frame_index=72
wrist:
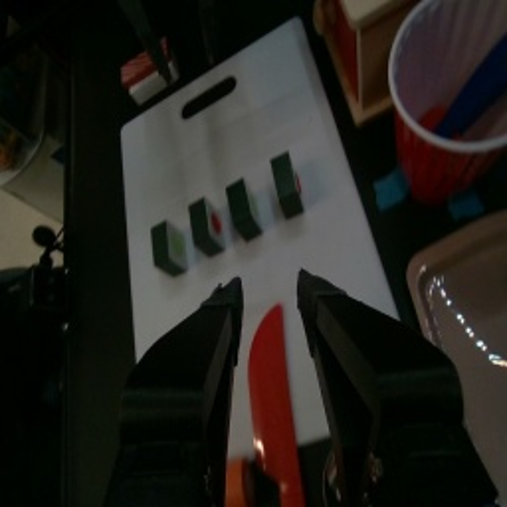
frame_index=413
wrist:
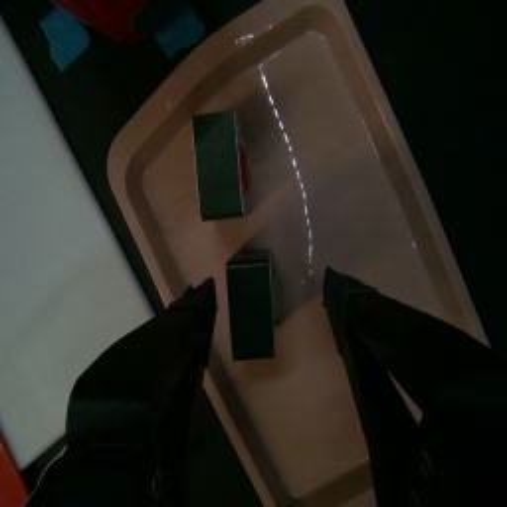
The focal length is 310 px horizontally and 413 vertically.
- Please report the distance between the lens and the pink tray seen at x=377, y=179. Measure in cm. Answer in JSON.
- {"value_cm": 17.8}
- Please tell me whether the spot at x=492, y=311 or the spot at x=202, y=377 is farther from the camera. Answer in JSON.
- {"value": "spot at x=492, y=311"}
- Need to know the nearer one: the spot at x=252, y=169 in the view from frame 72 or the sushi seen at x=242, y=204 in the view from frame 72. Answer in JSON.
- {"value": "sushi seen at x=242, y=204 in the view from frame 72"}
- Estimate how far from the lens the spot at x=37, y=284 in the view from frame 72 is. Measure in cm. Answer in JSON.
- {"value_cm": 37.6}
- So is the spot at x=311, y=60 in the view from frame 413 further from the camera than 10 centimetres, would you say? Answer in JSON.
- {"value": true}
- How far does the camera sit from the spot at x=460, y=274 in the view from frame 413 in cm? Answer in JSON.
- {"value_cm": 17.2}
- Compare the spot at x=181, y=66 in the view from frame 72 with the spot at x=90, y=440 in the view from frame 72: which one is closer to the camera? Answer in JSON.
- {"value": "spot at x=90, y=440 in the view from frame 72"}
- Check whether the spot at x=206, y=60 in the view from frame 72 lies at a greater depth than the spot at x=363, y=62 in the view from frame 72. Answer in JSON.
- {"value": true}
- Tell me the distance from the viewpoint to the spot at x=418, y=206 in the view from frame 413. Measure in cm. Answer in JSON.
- {"value_cm": 17.1}
